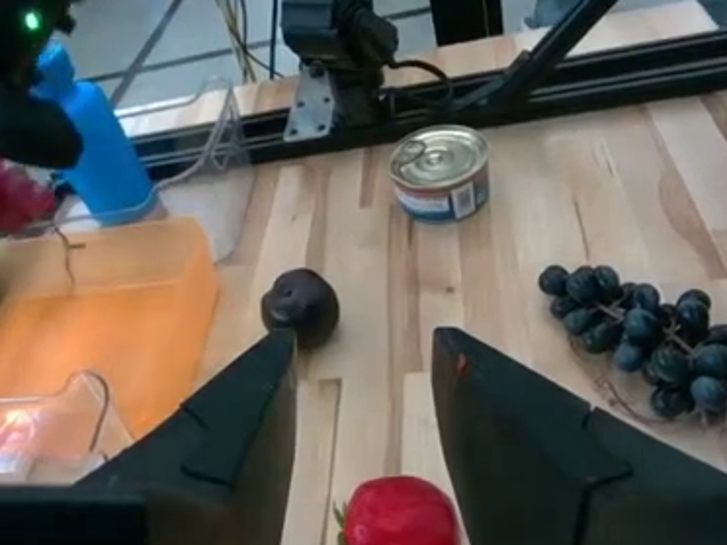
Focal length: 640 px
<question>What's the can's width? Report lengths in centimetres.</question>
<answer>7.9 centimetres</answer>
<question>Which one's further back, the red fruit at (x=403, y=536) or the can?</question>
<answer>The can</answer>
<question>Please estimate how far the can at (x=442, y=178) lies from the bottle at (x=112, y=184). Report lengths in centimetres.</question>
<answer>32.6 centimetres</answer>
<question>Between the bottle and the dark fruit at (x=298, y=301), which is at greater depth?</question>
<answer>The bottle</answer>
